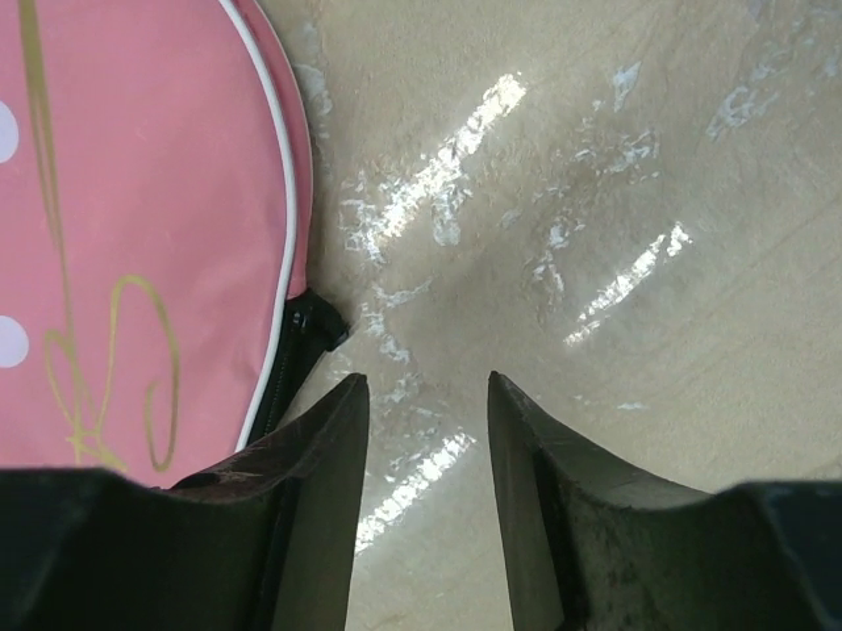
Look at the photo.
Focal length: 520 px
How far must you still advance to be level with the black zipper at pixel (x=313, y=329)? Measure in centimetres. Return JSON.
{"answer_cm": 3.4}

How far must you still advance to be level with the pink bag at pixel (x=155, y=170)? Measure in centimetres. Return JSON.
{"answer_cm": 6.5}

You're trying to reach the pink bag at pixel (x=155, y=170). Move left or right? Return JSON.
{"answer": "left"}

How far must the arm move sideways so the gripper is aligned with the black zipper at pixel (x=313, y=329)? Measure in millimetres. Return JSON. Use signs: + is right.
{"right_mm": -40}

